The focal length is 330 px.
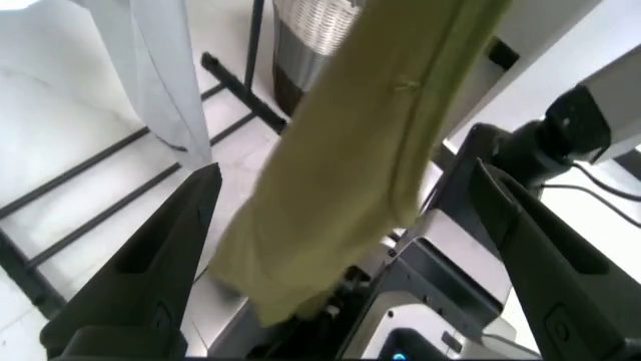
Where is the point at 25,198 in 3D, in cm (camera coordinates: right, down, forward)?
(-70.4, 3.9, 78.7)

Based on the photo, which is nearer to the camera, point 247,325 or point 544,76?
point 247,325

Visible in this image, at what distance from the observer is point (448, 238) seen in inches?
16.30

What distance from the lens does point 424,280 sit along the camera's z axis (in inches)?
15.78

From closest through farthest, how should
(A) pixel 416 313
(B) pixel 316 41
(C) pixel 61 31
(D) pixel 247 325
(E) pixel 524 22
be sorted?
(A) pixel 416 313 < (D) pixel 247 325 < (B) pixel 316 41 < (C) pixel 61 31 < (E) pixel 524 22

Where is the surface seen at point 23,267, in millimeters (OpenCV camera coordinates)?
(-637, 185, 708)

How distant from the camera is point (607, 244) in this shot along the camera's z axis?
4.209ft

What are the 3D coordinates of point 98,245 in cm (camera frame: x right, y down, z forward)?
(-53.0, 15.3, 79.0)

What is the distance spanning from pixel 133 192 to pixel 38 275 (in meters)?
0.264

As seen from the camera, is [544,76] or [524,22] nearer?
[544,76]

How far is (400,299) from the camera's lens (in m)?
0.377

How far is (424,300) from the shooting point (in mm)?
390

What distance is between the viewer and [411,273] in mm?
402

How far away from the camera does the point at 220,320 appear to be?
56.0 cm

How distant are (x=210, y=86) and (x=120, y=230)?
20.67 inches

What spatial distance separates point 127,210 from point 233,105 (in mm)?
451

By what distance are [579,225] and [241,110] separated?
135.3cm

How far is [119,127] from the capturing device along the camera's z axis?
934 millimetres

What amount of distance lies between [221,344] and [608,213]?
1.609 metres

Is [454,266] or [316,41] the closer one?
[454,266]

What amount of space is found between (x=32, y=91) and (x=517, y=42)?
187.2 centimetres

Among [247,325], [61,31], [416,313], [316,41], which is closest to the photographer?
[416,313]

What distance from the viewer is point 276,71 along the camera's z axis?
39.16 inches
